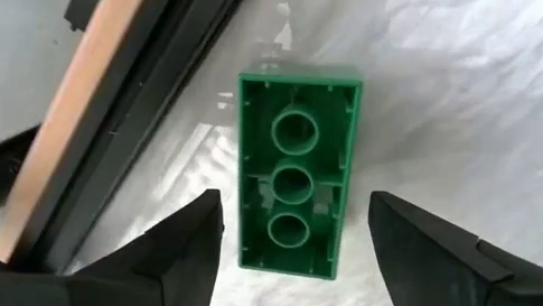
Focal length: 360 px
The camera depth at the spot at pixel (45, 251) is 14.8 centimeters.
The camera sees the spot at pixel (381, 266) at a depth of 9.9 centimeters.
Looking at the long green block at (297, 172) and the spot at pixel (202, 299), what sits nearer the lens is the spot at pixel (202, 299).
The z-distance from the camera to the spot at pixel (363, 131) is 12.5 centimeters.
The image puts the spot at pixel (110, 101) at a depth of 11.5 centimeters.
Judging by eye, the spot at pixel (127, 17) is 10.7 centimeters from the camera.
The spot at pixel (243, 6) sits 11.3 centimeters from the camera.
